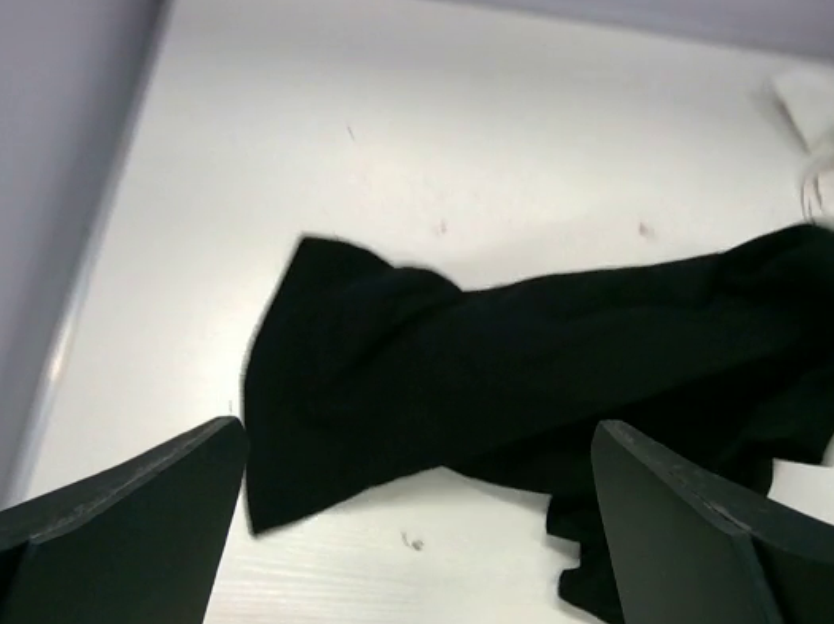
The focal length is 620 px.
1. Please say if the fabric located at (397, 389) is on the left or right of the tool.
The answer is left.
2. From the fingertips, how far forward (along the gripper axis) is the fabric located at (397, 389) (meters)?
Around 0.198 meters forward.
